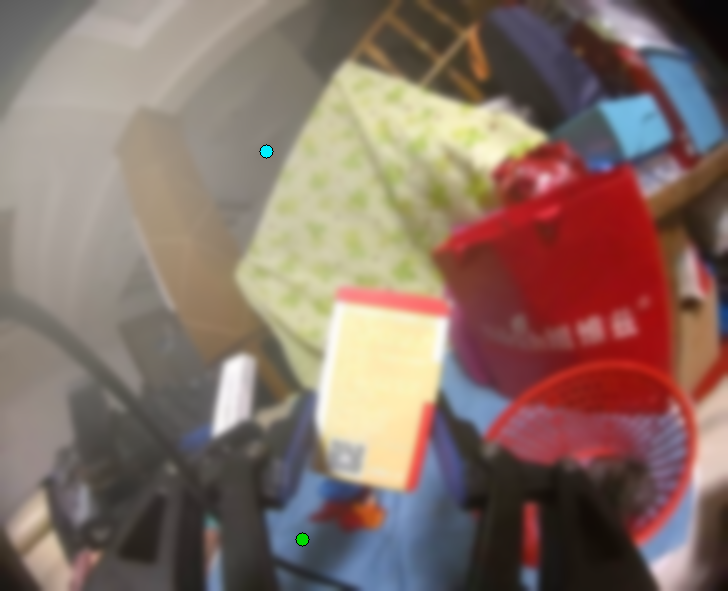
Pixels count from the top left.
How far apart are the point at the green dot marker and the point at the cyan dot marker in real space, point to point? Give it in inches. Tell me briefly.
That's roughly 151.6 inches.

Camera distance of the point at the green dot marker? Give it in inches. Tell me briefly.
Around 16.4 inches.

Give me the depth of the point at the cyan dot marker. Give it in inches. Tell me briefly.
The depth is 117.1 inches.

